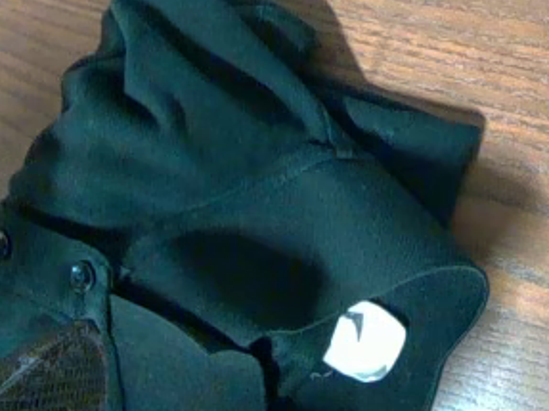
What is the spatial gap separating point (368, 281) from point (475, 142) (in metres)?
0.085

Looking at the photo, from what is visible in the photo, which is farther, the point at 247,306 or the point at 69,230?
the point at 69,230

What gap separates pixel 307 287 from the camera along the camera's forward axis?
259 mm

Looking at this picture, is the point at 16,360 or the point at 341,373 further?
the point at 341,373

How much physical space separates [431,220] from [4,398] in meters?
0.196

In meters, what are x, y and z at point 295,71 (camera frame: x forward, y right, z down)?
(0.300, 0.011, -0.065)

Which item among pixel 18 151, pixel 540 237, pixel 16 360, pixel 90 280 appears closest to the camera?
pixel 16 360

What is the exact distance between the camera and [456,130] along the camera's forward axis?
0.897 feet

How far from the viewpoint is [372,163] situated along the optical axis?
27.2 cm

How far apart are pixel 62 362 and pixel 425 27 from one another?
0.240 meters

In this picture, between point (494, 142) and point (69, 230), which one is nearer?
point (494, 142)

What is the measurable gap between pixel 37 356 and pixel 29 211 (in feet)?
0.774

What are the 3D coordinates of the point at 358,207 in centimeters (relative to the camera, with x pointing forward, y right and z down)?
(25.5, 3.5, 0.1)

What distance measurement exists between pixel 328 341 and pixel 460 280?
0.201 ft

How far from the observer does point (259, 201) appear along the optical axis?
0.277m

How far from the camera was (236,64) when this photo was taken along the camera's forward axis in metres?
0.287

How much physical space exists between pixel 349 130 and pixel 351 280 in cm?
7.6

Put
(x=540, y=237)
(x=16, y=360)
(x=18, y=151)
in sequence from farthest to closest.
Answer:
(x=18, y=151) > (x=540, y=237) > (x=16, y=360)

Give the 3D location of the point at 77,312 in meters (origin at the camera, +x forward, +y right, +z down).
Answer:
(0.289, -0.081, 0.045)

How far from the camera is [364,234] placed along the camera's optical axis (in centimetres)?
24.9

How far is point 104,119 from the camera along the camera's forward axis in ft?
0.973

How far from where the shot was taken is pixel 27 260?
0.302 metres

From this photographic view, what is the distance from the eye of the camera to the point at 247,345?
10.28 inches
